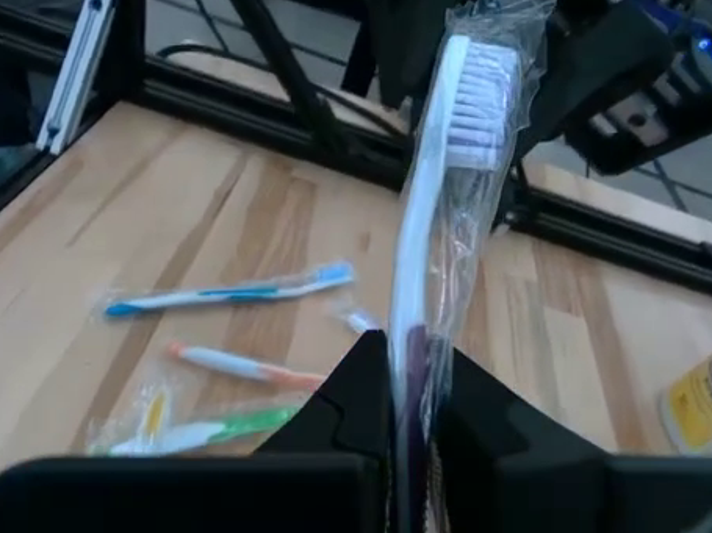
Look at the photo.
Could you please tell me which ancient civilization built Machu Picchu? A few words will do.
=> The Inca civilization
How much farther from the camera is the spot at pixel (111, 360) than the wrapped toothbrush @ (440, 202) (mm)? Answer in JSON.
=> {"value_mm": 224}
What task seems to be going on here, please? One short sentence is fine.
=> The gripper seems to be picking up packaged toothbrushes from a table.
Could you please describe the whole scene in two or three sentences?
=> A black gripper holds an upright item in clear plastic above a wooden tabletop. More items in blue, orange and green lie on the table to the left, and part of a yellow container shows at the right edge. Black frame bars run along the back of the table, with a tiled floor beyond.
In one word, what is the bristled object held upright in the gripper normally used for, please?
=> Brushing
